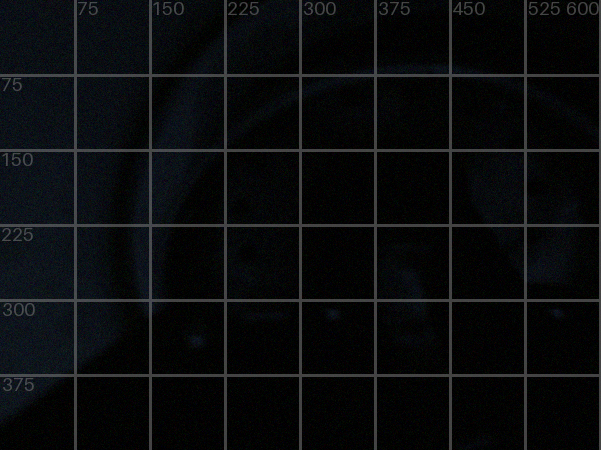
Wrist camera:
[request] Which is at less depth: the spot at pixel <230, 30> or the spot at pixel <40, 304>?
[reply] spot at pixel <230, 30>
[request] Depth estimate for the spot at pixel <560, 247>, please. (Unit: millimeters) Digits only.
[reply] 168
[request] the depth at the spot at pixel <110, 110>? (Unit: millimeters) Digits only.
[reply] 164
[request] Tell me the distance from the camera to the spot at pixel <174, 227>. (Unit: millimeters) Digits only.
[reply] 167
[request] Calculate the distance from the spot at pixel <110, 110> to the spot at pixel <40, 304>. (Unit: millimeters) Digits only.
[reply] 43
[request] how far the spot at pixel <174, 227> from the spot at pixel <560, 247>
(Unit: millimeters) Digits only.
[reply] 66
